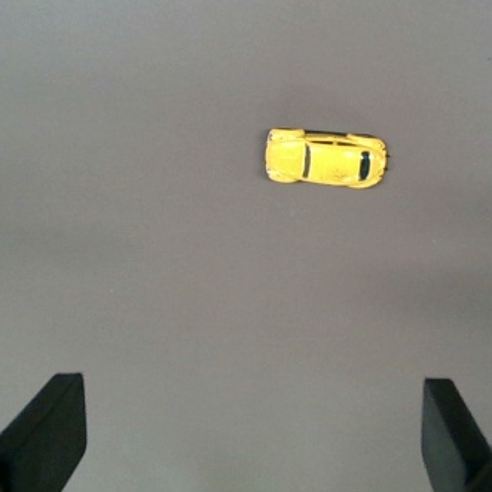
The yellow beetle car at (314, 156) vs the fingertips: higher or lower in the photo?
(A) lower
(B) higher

(B)

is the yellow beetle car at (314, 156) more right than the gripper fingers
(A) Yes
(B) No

(A)

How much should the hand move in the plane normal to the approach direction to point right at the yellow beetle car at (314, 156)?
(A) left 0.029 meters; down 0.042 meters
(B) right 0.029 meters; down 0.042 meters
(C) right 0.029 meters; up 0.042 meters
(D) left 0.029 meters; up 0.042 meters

(C)

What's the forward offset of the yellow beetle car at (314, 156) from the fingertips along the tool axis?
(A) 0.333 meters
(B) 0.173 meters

(A)

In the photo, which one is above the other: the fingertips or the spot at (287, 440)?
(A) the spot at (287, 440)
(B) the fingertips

(B)

